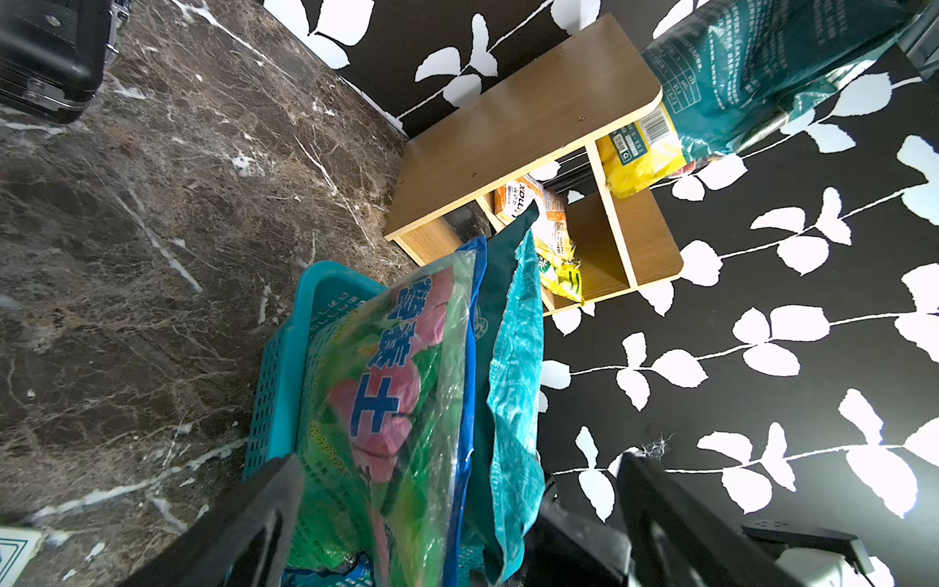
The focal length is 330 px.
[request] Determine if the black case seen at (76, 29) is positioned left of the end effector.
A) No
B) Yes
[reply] B
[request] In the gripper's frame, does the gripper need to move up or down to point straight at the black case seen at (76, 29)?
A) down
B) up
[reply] B
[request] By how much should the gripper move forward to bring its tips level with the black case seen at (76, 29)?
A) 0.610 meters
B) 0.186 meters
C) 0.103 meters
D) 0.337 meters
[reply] B
